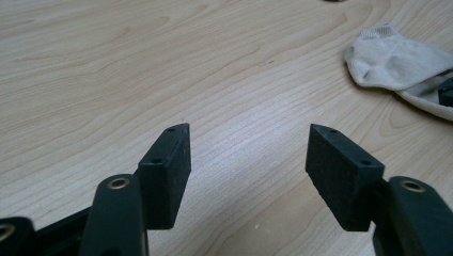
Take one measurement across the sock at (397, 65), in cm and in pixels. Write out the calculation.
Physical span ≈ 7.1 cm
Edge pixels: (352, 43), (425, 79)
Span in the image = √((425 − 352)² + (79 − 43)²) = 81 px
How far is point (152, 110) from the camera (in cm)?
17.7
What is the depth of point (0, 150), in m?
0.150
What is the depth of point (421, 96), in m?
0.190
